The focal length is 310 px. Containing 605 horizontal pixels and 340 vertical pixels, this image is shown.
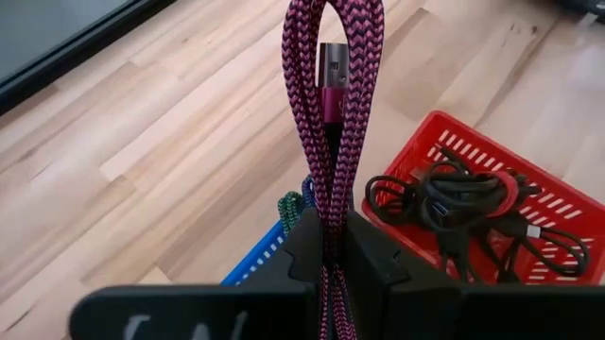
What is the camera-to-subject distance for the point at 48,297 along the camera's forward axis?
0.25m

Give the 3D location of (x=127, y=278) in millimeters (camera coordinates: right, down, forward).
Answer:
(-151, 89, 258)

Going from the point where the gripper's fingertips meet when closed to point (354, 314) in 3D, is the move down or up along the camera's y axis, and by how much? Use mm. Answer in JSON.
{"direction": "down", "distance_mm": 20}

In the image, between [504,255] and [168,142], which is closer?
[504,255]

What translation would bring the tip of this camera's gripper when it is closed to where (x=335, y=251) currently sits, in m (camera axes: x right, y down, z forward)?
(-0.001, 0.005, -0.017)

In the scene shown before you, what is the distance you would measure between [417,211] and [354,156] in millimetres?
158

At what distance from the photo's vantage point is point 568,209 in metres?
0.23

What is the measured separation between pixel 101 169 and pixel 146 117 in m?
0.07

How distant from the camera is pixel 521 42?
0.36 m

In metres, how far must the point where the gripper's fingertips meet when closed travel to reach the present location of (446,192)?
0.10

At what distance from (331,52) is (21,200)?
1.132 ft

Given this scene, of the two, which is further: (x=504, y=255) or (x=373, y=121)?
(x=373, y=121)

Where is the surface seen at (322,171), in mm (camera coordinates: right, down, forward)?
(5, -1, 90)

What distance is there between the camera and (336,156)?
9.2cm

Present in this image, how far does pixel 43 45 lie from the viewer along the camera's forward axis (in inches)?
13.78

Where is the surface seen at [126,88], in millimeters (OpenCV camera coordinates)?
(-200, -95, 339)

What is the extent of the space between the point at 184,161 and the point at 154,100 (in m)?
0.09

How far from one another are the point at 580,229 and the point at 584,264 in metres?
0.04

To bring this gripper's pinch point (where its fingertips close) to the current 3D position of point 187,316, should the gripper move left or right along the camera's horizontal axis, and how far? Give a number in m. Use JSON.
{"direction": "left", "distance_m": 0.024}

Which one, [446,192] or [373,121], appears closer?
[446,192]

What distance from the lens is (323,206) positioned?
9.2cm

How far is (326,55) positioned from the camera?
0.09 metres

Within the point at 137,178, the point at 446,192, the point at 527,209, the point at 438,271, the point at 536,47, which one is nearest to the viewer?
the point at 438,271

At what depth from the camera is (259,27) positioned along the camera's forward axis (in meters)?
0.38

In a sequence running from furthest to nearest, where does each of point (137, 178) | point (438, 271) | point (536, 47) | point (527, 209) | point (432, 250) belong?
point (536, 47), point (137, 178), point (527, 209), point (432, 250), point (438, 271)

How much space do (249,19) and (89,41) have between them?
0.19 meters

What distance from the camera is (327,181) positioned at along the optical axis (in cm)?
9.1
